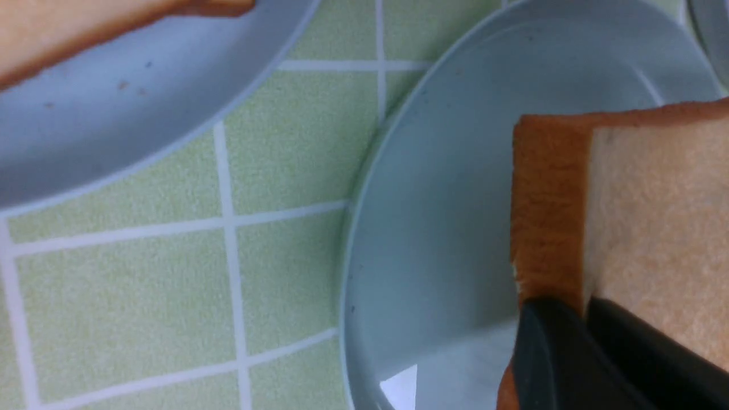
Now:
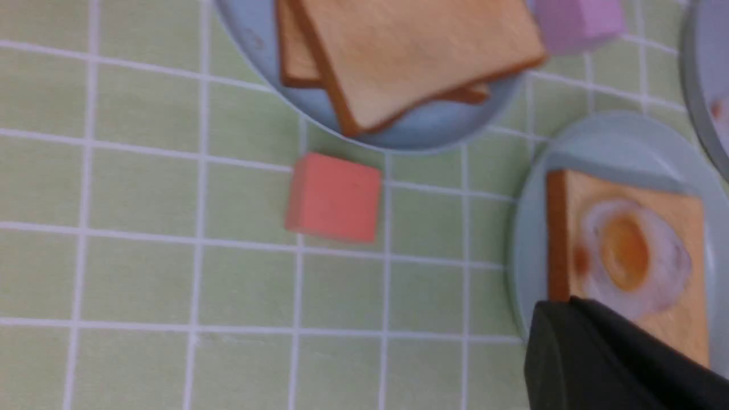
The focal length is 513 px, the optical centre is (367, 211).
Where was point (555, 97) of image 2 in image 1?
out of view
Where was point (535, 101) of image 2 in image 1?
out of view
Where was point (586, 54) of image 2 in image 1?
out of view
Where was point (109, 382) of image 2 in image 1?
out of view
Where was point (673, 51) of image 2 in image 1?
out of view
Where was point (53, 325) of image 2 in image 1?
out of view
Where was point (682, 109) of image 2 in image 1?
out of view
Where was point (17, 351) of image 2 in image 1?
out of view
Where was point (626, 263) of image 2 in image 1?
hidden
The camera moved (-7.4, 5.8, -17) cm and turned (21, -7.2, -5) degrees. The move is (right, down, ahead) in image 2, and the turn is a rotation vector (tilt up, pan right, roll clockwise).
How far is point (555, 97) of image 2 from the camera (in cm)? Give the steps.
Same point in image 1: out of view, so can't triangulate
Estimated depth ≈ 33.5 cm
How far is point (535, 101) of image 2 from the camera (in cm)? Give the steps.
Same point in image 1: out of view, so can't triangulate
Estimated depth ≈ 32.8 cm
